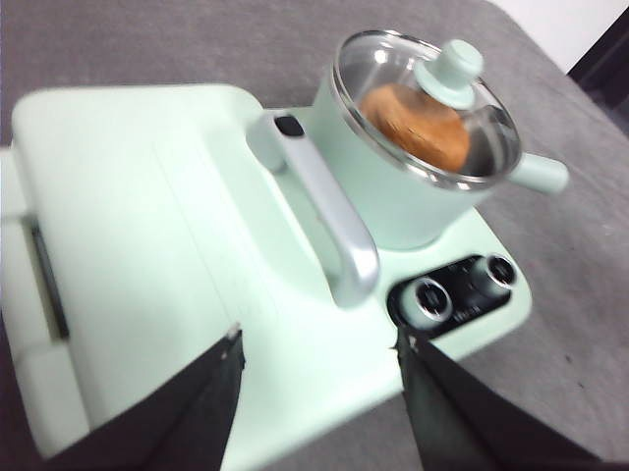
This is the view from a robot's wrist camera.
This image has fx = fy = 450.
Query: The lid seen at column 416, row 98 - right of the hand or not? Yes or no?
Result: Yes
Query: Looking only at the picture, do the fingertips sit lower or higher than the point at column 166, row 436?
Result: The fingertips are higher in the picture.
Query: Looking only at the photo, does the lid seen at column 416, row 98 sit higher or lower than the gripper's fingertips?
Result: In the photo, the lid seen at column 416, row 98 appears higher than the gripper's fingertips.
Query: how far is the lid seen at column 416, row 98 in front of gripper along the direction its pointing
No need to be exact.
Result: 0.24 m more.
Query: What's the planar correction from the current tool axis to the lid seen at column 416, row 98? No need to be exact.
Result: You'd move 0.07 m to the right and 0.05 m up.
